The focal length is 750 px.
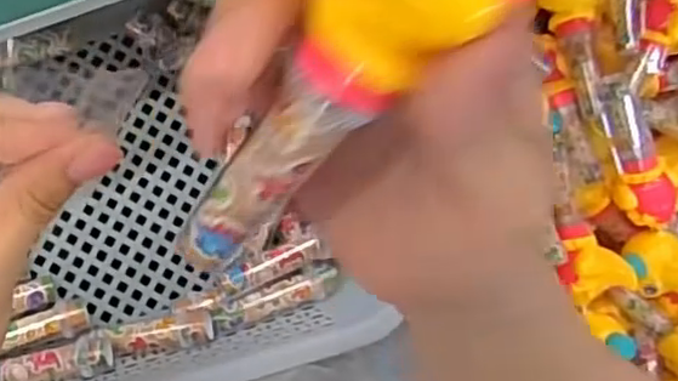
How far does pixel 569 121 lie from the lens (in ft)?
2.273

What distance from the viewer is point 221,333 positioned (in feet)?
1.448

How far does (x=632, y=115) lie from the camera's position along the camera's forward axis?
65.4 centimetres

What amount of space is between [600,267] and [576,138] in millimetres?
109

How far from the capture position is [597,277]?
2.236 feet

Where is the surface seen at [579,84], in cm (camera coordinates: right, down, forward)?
(19.0, -8.7, 68.1)

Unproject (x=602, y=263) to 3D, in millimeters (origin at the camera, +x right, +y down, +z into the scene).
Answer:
(208, 62, 676)

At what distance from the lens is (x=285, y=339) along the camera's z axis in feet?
1.409

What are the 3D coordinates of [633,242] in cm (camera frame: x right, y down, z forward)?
(24.6, 4.7, 72.0)

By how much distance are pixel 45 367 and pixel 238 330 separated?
4.60 inches

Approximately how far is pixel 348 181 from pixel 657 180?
0.527 meters

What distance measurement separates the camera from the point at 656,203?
0.688m

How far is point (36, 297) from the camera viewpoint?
0.423 m

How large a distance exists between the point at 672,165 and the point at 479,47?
24.21 inches

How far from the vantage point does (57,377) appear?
0.408m

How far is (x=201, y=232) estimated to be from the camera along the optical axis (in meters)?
0.203
